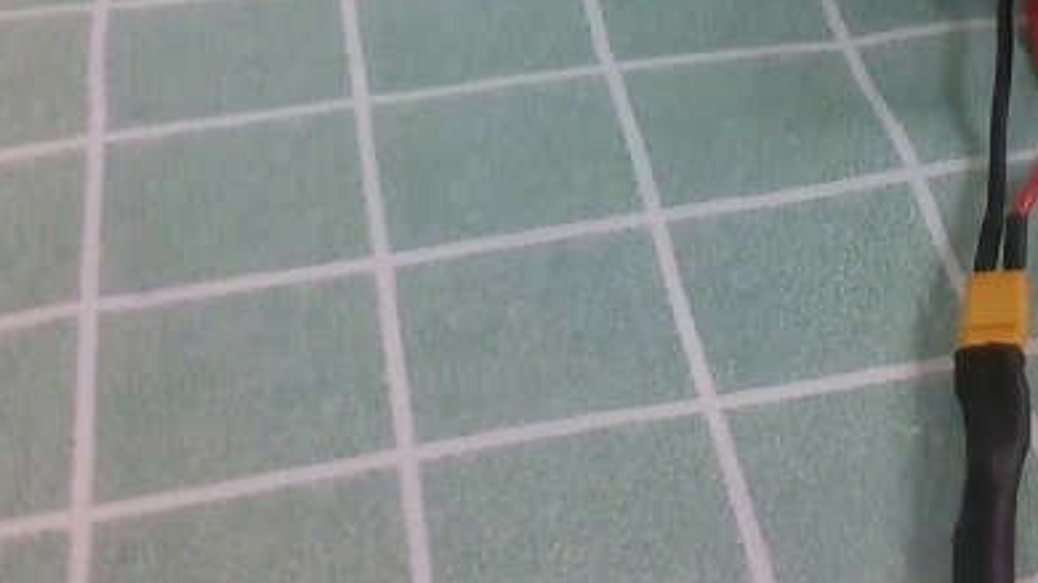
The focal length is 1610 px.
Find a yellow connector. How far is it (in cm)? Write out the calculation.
Location: (999, 312)
Endpoints: (962, 308), (1028, 308)
Size in pixels = 1028 − 962 = 66 px
Physical size ≈ 1.0 cm
Distance from the camera = focal length × physical size / size in pixels = 1610 × 1.0 / 66 = 24.4 cm
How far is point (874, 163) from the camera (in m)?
0.294
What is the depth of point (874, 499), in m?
0.243
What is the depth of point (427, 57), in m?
0.315
